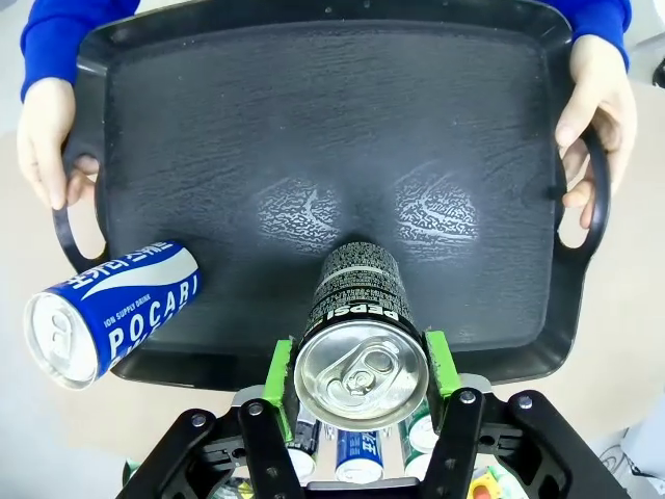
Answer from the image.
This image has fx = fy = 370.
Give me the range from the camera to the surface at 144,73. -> approximately 232 mm
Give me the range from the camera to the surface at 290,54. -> approximately 230 mm
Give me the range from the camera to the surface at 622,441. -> approximately 1594 mm
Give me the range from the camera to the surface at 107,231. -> approximately 259 mm
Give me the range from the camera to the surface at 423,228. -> approximately 256 mm
